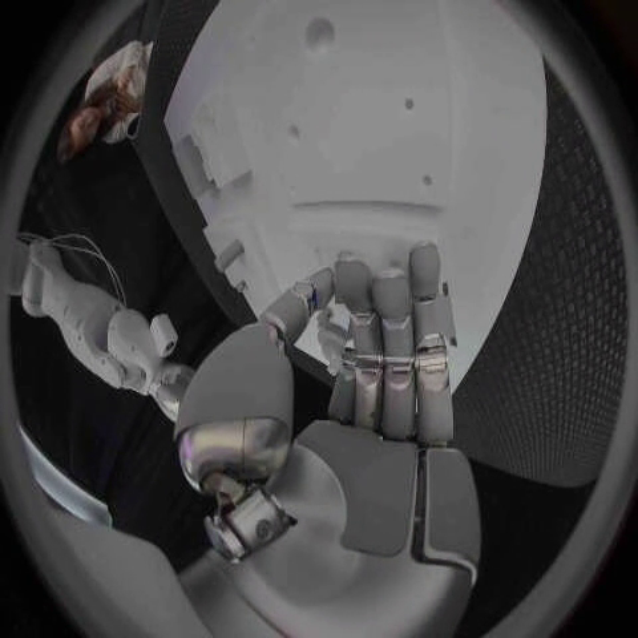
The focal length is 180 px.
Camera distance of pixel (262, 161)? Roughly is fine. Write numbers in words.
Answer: One hundred twenty-three millimetres.
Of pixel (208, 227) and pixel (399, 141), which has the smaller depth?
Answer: Pixel (399, 141).
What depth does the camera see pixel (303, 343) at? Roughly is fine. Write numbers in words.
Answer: Three hundred twenty-five millimetres.
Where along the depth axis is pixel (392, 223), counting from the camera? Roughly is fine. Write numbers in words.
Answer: One hundred two millimetres.
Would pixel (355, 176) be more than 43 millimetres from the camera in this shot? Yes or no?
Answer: Yes.
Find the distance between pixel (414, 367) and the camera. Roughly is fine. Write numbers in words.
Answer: Eighty-four millimetres.
